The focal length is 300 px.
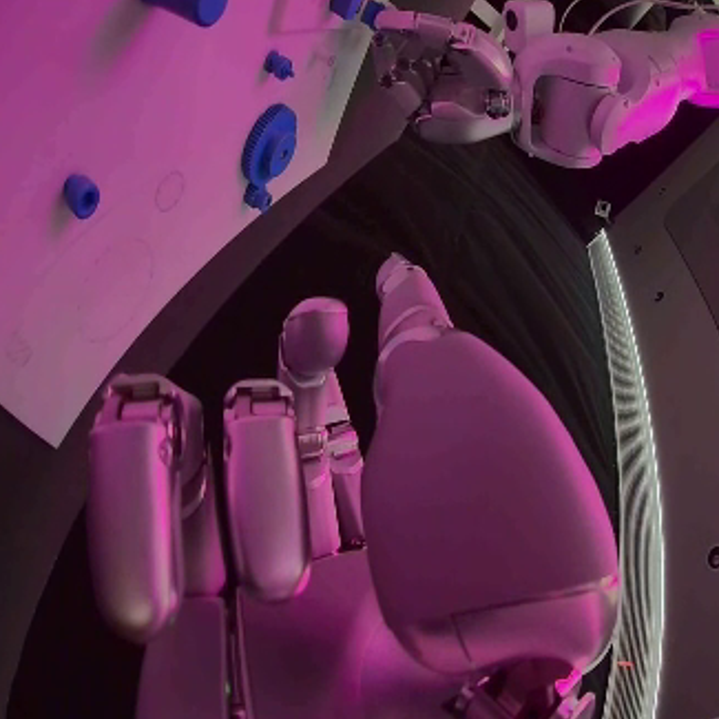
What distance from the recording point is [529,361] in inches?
39.36

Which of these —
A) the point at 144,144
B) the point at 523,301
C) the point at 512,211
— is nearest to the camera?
the point at 144,144

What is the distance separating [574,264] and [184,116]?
8.288 ft

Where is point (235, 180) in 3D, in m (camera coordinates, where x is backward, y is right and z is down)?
(-0.222, -0.104, -0.119)

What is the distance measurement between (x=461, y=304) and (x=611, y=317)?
5.582 feet

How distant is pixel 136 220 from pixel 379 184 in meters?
0.932

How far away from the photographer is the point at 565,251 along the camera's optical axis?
1899 mm

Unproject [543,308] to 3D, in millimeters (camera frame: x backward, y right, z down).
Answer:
(-1238, 865, -202)

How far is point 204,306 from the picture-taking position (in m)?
0.308

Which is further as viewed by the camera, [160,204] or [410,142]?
[410,142]

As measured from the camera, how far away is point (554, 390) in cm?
102.1

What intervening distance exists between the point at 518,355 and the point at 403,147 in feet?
2.800

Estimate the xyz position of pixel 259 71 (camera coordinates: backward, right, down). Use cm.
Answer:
(-16.4, -7.1, -15.7)

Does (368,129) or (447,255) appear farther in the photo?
(447,255)

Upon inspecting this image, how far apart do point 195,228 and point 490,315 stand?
3.168ft

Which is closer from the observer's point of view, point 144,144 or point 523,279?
point 144,144

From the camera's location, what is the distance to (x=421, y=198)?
105.8 cm

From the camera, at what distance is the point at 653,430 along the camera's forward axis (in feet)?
3.474

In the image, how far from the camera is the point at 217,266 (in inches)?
11.34

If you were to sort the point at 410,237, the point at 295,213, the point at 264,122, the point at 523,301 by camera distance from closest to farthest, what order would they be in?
the point at 264,122, the point at 295,213, the point at 410,237, the point at 523,301

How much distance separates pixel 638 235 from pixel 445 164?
6.754 ft

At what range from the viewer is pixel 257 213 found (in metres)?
0.292

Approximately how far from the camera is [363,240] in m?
0.799
